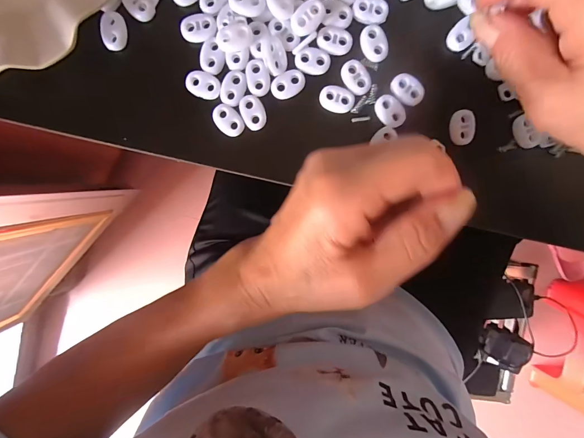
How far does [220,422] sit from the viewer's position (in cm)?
17.3

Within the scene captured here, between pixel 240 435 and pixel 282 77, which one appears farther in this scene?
pixel 282 77

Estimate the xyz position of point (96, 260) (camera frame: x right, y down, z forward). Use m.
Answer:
(-0.658, 0.139, 1.058)

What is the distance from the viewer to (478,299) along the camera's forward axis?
1.430 feet

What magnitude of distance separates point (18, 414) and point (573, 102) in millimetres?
354

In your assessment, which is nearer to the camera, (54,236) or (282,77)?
(282,77)

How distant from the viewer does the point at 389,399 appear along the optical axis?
8.48 inches

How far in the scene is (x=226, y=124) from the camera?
21.4 cm

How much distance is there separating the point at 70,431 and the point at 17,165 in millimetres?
543

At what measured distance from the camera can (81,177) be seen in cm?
68.8

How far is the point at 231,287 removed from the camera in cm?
18.2

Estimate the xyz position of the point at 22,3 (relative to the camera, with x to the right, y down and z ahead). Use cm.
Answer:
(-17.6, -14.0, 20.8)

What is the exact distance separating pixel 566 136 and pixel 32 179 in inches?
30.26

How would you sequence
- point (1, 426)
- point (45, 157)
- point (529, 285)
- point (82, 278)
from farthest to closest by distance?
point (82, 278)
point (529, 285)
point (45, 157)
point (1, 426)

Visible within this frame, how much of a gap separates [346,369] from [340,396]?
3.7cm

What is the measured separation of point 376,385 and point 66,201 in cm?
68.1

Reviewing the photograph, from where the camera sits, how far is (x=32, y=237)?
0.615 meters

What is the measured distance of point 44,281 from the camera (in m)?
0.808

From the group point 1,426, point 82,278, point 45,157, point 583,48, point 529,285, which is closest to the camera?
point 583,48

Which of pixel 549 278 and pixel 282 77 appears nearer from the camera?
pixel 282 77

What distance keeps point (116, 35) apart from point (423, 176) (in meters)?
0.209

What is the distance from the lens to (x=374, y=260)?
0.138 metres

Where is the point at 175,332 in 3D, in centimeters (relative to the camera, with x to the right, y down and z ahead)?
(-6.9, 6.7, 18.4)
